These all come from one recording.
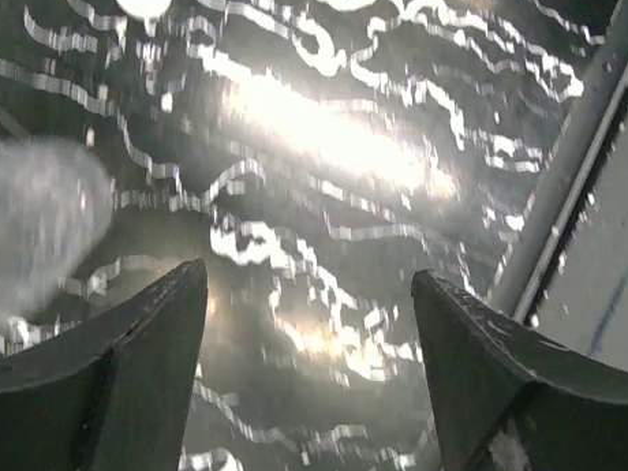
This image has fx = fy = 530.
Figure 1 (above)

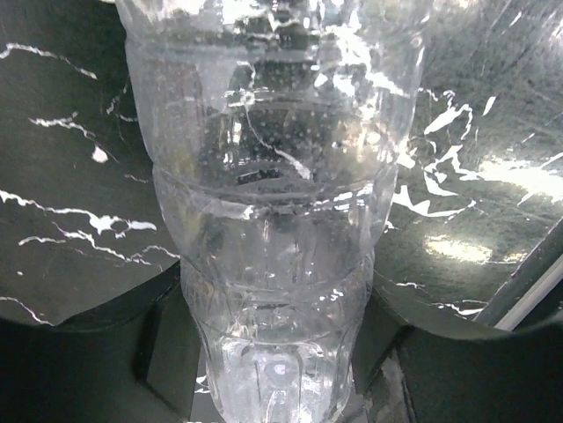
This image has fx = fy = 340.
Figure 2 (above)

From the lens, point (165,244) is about 14.9cm away.
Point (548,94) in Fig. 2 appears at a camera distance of 12.2cm.
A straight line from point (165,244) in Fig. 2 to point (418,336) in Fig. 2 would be 11.4cm long.
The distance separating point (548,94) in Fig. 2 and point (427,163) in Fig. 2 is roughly 4.7cm.
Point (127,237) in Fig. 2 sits 14.6cm from the camera.
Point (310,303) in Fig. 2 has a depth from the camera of 8.7cm.
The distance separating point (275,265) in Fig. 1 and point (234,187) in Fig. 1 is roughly 5.7cm.
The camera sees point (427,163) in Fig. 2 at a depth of 13.4cm.
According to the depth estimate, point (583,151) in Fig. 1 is 38.7cm from the camera.
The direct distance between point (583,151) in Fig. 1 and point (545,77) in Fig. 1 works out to 6.6cm.
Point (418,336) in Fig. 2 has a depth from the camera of 6.7cm.
